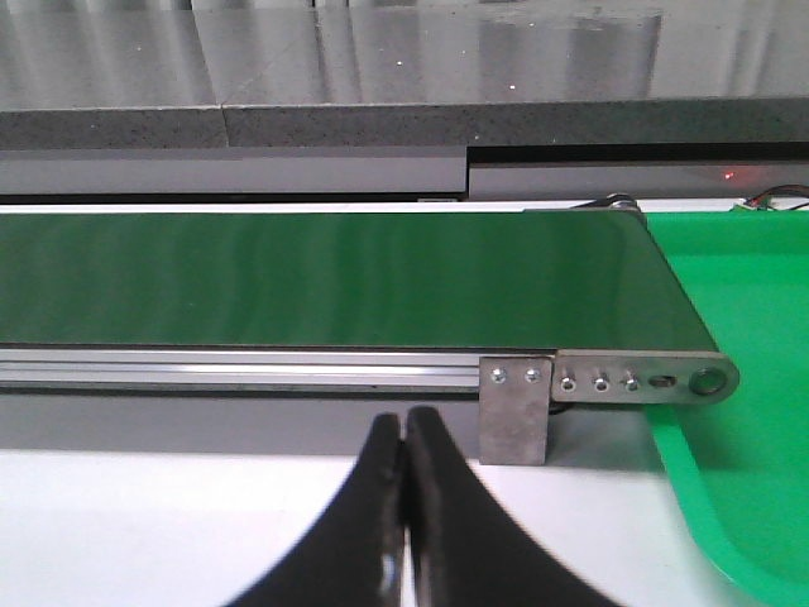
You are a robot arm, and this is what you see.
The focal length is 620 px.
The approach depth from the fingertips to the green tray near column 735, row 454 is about 17.1 centimetres.
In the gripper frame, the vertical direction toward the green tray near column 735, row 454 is down.
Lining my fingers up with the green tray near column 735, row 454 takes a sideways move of 16.5 centimetres to the right.
